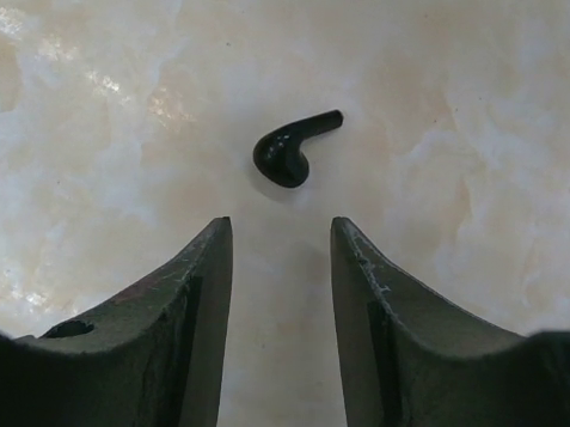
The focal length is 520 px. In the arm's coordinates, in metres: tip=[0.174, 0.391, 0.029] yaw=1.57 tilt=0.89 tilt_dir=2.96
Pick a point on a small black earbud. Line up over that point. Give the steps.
Small black earbud: pixel (279, 159)
Where the gripper would land: (271, 228)
Offset right in the image ~ 0.000 m
Offset up in the image ~ 0.022 m
Image right, in the arm's axes = (cos(yaw), sin(yaw)) = (cos(1.57), sin(1.57)) = (0.001, 1.000)
Image up, in the arm's axes = (-sin(yaw), cos(yaw)) = (-1.000, 0.001)
Move = offset right * image right + offset up * image up = 0.000 * (0.001, 1.000) + 0.022 * (-1.000, 0.001) = (-0.022, 0.000) m
Target = tip + move = (0.174, 0.391) + (-0.022, 0.000) = (0.152, 0.391) m
Length of the move = sqrt((-0.022)**2 + 0.000**2) = 0.022 m
Already lined up (within 0.02 m)? 0.022 >= 0.02, so no
